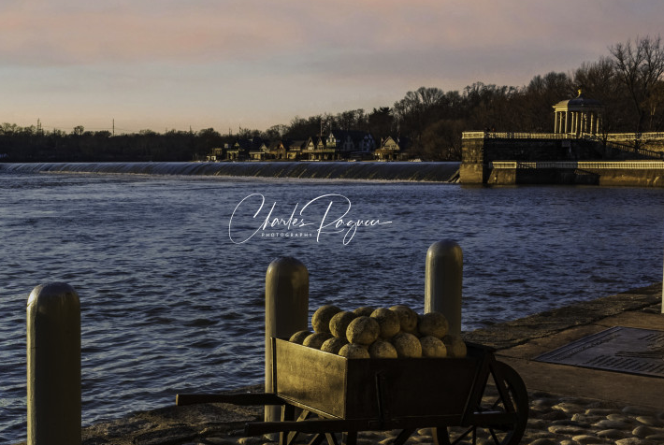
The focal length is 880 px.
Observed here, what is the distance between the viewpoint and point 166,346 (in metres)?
11.4

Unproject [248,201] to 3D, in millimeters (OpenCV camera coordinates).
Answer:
(-4938, -1238, 51859)

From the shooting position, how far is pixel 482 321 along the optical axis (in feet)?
42.9

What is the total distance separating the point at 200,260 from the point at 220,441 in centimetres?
1614

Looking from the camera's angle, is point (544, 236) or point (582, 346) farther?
point (544, 236)

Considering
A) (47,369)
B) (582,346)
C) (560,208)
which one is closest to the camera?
(47,369)

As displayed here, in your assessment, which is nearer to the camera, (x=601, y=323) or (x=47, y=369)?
(x=47, y=369)

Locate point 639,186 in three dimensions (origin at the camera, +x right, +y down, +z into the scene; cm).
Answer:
(2585, -303, 7490)

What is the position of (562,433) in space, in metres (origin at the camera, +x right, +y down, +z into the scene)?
(1.47, 1.35, 5.68)

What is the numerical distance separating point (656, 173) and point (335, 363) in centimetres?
7587

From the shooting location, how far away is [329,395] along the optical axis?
429 centimetres

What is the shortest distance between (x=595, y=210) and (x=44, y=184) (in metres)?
51.4

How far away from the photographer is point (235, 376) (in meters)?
9.74

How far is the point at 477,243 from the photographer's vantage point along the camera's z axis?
2655 centimetres

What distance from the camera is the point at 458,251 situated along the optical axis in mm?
6345

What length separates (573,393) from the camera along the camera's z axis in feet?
21.8

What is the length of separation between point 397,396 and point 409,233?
2642 centimetres

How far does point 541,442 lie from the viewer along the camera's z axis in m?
5.49

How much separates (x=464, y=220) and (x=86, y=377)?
29.1m

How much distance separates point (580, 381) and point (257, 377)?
3.94 meters

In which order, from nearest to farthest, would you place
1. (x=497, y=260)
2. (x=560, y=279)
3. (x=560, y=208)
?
(x=560, y=279) → (x=497, y=260) → (x=560, y=208)

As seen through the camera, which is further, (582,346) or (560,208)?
(560,208)

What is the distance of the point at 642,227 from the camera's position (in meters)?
33.6
